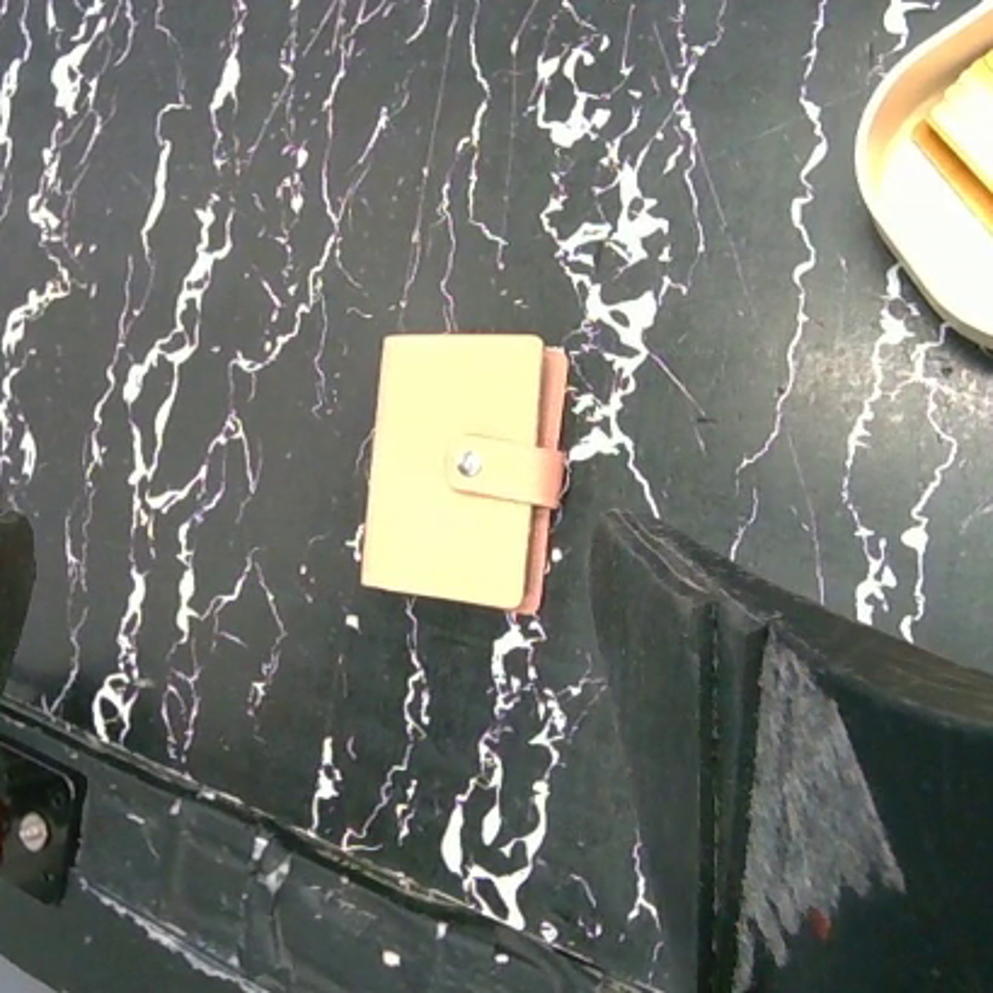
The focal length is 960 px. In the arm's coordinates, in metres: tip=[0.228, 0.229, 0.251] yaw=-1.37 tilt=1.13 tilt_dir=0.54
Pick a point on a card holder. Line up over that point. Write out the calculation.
Card holder: pixel (468, 466)
Going straight down, the gripper lands at: (697, 542)
Error right in the picture: about -0.080 m
Error up in the picture: about 0.030 m
Picture right, in the arm's axes = (cos(yaw), sin(yaw)) = (cos(-1.37), sin(-1.37)) = (0.199, -0.980)
Picture up, in the arm's axes = (-sin(yaw), cos(yaw)) = (0.980, 0.199)
Move = error right * picture right + error up * picture up = -0.080 * (0.199, -0.980) + 0.030 * (0.980, 0.199) = (0.013, 0.084) m
Target = tip + move = (0.228, 0.229) + (0.013, 0.084) = (0.241, 0.313) m
Distance to move = sqrt(0.013^2 + 0.084^2) = 0.085 m
Lined up before moving (within 0.02 m)? 0.085 >= 0.02, so no
